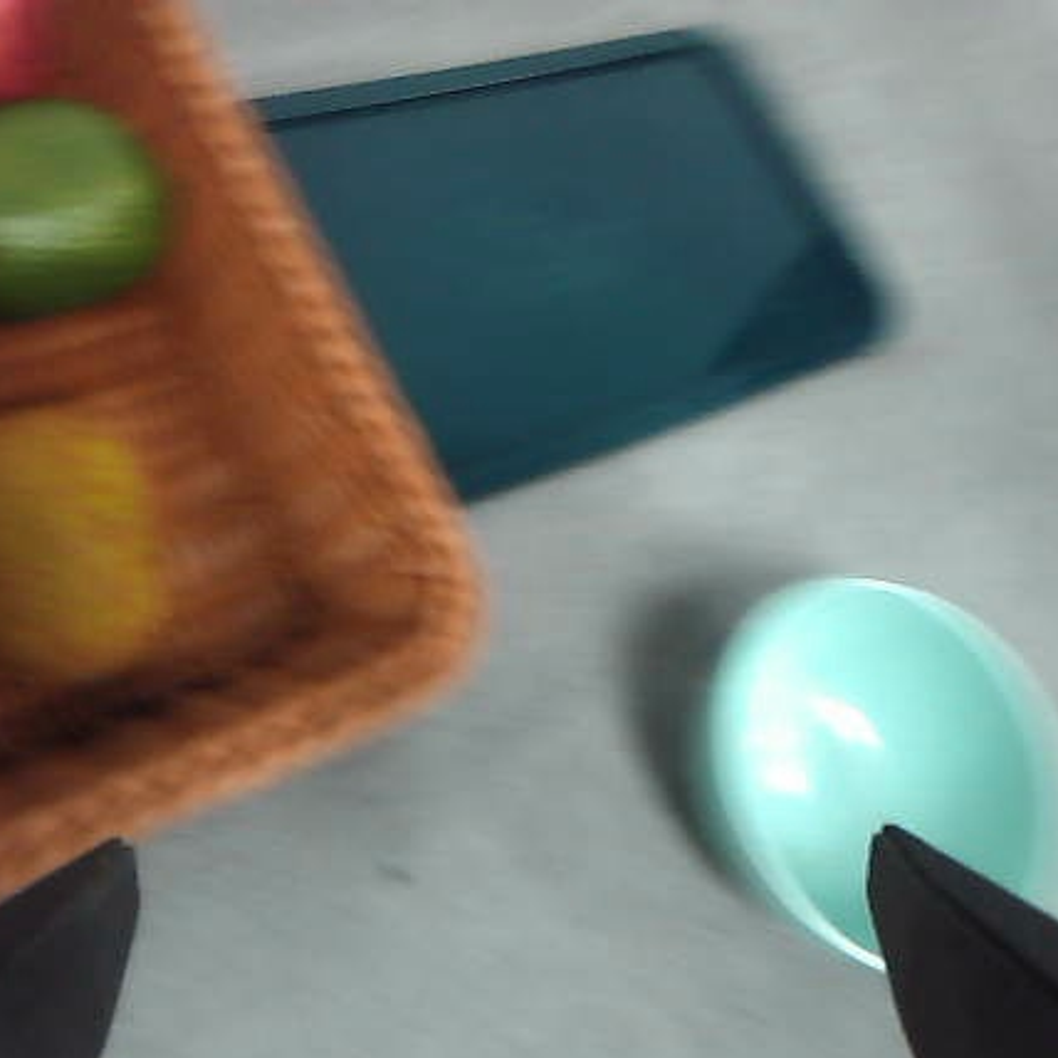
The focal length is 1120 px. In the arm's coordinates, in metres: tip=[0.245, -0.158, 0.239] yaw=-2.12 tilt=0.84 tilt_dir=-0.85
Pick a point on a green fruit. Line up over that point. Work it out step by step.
Green fruit: at (21, 208)
Going straight down, the gripper lands at: (270, 1014)
Gap right in the picture ≈ -0.092 m
Gap up in the picture ≈ 0.194 m
Picture right, in the arm's axes = (cos(yaw), sin(yaw)) = (cos(-2.12), sin(-2.12)) = (-0.522, -0.853)
Picture up, in the arm's axes = (-sin(yaw), cos(yaw)) = (0.853, -0.522)
Move = gap right * picture right + gap up * picture up = -0.092 * (-0.522, -0.853) + 0.194 * (0.853, -0.522) = (0.214, -0.023) m
New position = tip + move = (0.245, -0.158) + (0.214, -0.023) = (0.459, -0.181) m
Length of the move = sqrt(0.214^2 + (-0.023)^2) = 0.215 m
Lined up already (within 0.02 m)? 0.215 >= 0.02, so no
